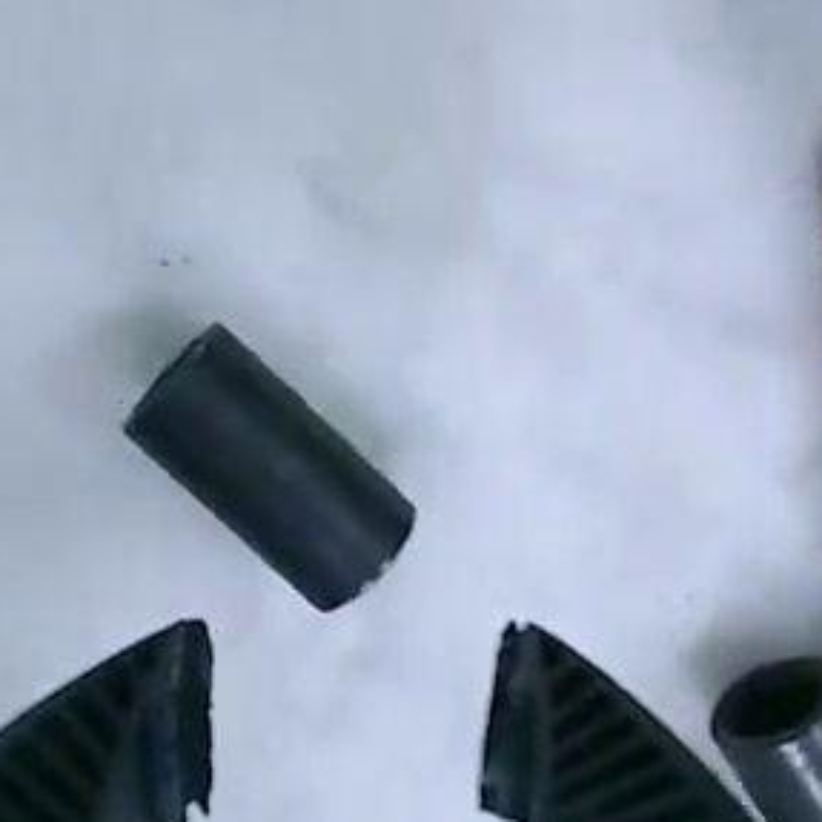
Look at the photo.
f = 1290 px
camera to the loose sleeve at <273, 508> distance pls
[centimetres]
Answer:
The depth is 15.9 cm.
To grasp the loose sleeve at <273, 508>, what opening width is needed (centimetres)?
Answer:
Best guess: 1.8 cm.
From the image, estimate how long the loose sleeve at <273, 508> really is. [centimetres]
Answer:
About 3.7 cm.
